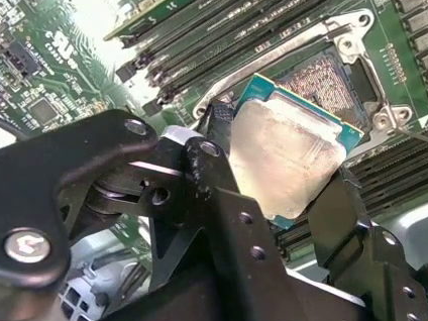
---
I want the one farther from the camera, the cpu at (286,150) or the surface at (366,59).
The surface at (366,59)
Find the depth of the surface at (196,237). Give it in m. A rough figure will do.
0.09 metres
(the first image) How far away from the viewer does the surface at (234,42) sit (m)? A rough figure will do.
0.20 metres
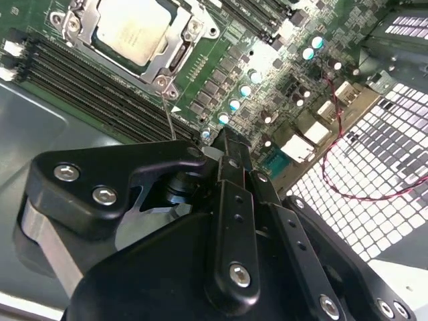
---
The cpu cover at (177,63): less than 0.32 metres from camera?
Yep
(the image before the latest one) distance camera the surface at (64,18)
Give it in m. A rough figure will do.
0.20 metres
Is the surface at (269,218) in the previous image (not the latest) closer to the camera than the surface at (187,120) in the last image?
Yep
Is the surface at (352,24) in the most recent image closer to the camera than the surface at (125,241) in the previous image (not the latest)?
Yep
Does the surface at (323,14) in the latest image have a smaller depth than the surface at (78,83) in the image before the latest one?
Yep
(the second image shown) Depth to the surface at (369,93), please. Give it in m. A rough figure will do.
0.19 metres
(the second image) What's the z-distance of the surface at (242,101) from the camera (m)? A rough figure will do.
0.22 metres
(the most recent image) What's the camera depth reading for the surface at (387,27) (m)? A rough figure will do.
0.18 metres
